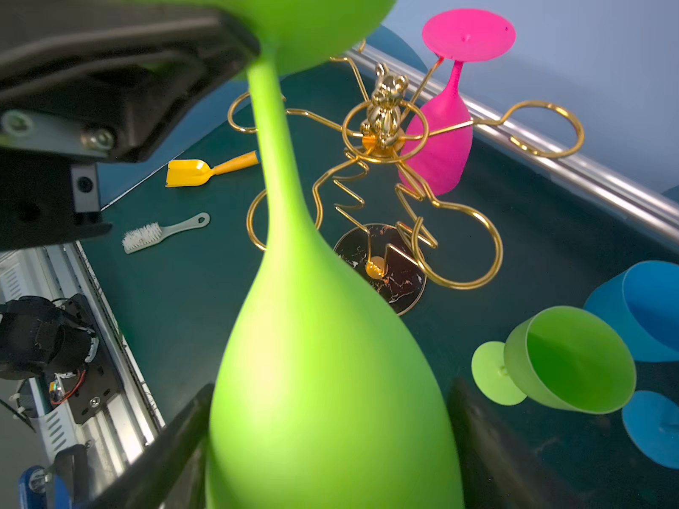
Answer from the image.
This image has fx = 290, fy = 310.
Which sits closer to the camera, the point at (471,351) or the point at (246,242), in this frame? the point at (471,351)
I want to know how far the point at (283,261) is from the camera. 2.8 in
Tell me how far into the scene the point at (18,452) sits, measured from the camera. 16.5 in
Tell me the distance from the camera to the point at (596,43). 14.7 in
